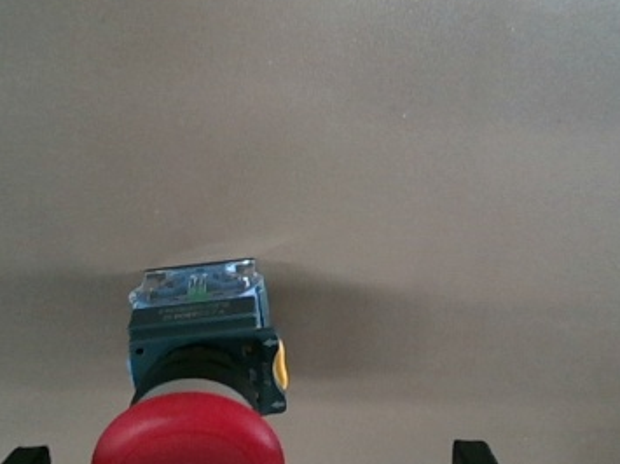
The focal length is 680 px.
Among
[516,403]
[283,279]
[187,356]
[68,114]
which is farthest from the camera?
[516,403]

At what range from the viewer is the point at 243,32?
17.5cm

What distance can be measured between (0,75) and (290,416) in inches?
5.25

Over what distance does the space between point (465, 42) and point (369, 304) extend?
82 millimetres

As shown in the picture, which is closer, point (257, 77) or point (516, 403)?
point (257, 77)

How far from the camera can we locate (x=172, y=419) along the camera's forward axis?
12.8 centimetres

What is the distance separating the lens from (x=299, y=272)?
20.2cm

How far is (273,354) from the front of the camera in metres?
0.167

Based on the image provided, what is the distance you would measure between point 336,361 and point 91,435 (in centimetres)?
8.1

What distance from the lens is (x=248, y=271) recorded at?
0.641 feet

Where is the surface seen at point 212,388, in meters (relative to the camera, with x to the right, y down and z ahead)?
(-0.020, 0.031, 0.138)

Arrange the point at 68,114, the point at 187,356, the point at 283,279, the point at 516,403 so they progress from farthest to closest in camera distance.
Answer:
1. the point at 516,403
2. the point at 283,279
3. the point at 68,114
4. the point at 187,356

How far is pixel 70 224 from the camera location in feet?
0.624

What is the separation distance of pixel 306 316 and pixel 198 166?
57mm

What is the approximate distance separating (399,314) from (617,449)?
9.8 centimetres

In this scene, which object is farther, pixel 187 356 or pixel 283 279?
pixel 283 279

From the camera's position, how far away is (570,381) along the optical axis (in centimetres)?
22.6

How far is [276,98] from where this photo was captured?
0.599 feet

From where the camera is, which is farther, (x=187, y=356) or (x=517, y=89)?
(x=517, y=89)

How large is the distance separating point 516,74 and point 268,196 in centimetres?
7.7

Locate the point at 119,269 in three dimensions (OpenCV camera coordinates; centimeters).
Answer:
(-5.5, 1.1, 19.7)

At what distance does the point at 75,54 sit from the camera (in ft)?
0.569

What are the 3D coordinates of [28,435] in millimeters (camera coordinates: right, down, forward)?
(-89, 64, 214)
